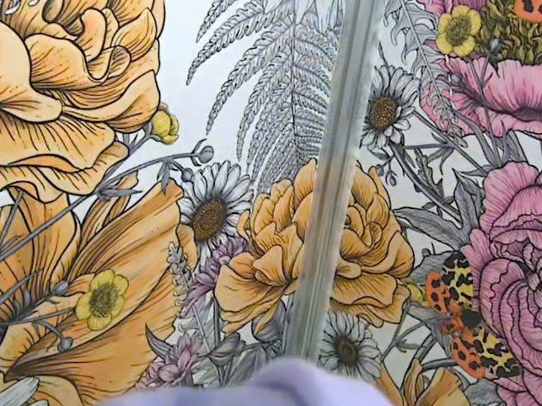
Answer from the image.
If I'm looking through this camera, how far away is the point at (x=527, y=385)? Roughly is fine.
approx. 0.71 m
From where this photo was taken, how far away is the point at (x=398, y=50)? Roughly is fine.
approx. 0.72 m
what is distance of the point at (x=421, y=114) to the camera
Roughly is fine.
approx. 0.72 m
